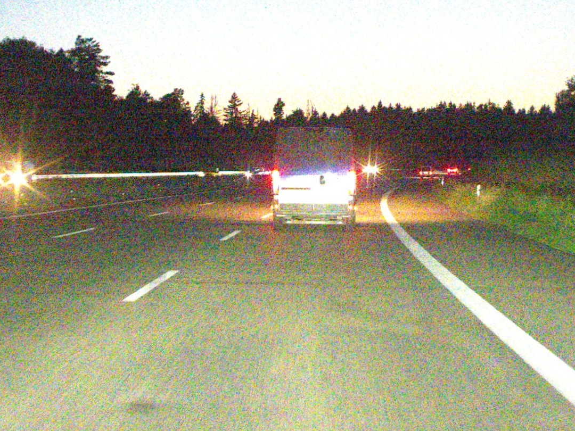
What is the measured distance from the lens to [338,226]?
43.5 metres

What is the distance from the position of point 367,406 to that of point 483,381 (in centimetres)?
189

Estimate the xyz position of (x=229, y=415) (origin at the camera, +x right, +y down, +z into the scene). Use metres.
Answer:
(-0.36, 1.25, 11.52)

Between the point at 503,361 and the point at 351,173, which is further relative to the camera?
the point at 351,173

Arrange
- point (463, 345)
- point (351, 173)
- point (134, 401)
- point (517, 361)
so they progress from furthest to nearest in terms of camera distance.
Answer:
point (351, 173) > point (463, 345) > point (517, 361) > point (134, 401)

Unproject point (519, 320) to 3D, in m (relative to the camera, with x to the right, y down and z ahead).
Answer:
(2.45, 1.10, 19.22)

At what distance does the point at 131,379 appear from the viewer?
43.9 ft

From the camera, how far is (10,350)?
50.7ft

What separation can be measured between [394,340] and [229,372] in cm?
307

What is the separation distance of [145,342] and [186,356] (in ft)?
3.81

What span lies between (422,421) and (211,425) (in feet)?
4.45

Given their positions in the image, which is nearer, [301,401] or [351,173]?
[301,401]

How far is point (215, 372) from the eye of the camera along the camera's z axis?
14039 millimetres

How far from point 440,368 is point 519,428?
3.40 metres

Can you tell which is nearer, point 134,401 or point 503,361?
point 134,401

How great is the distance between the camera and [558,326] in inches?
727

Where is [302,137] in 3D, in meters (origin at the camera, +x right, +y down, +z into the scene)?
(0.34, -1.80, 42.32)

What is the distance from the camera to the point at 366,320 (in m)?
19.0

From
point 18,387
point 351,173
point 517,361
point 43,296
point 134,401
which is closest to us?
point 134,401

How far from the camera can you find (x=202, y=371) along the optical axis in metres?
14.1

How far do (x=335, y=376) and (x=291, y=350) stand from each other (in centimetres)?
214

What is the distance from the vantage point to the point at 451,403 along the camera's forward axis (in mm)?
12231

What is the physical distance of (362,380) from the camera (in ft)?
44.6
